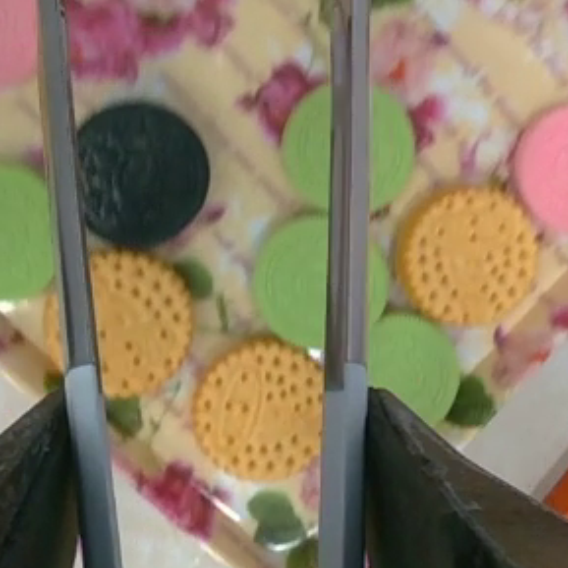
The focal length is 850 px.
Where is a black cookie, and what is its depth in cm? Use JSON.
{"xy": [142, 173], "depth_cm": 26.9}
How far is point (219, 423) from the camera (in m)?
0.28
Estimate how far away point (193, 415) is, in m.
0.28
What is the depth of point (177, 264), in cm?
28.1
